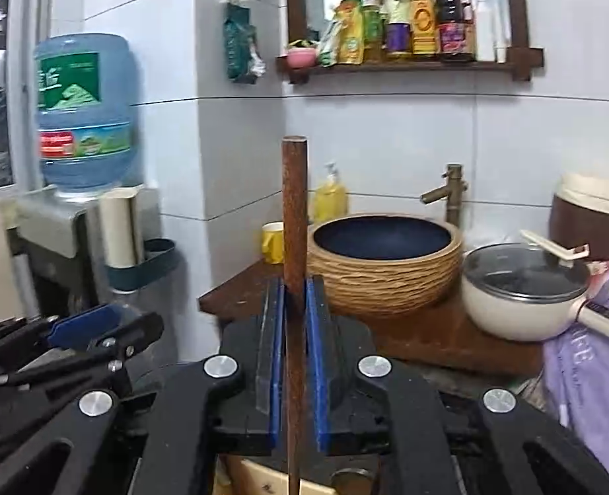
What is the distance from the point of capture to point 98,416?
2.44 inches

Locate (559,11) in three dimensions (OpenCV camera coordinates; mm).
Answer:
(688, -585, 783)

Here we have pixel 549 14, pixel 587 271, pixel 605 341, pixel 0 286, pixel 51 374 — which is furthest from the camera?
pixel 0 286

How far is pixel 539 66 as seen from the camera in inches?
33.07

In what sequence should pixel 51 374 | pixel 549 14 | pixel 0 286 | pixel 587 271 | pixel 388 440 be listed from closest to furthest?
pixel 388 440, pixel 51 374, pixel 587 271, pixel 549 14, pixel 0 286

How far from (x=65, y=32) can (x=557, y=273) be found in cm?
145.3

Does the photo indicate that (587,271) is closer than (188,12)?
Yes

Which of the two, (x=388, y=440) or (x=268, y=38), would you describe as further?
(x=268, y=38)

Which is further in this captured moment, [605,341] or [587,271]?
[587,271]

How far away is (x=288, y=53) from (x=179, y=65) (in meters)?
0.344

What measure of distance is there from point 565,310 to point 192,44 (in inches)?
38.57

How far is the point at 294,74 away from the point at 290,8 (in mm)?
214

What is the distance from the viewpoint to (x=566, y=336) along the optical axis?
0.667 meters

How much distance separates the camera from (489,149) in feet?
3.294

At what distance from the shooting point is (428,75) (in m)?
1.009

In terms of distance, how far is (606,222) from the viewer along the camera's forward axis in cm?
70.8

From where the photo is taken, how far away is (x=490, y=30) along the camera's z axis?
82.8 cm

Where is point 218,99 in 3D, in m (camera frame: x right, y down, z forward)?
(-0.216, -0.365, 0.951)

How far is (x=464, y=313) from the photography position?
0.854m

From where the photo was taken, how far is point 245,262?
3.821 ft

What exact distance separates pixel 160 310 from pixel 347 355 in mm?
1104

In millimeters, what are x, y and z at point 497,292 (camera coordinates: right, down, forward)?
(352, 93, 688)

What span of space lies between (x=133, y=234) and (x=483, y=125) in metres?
0.925
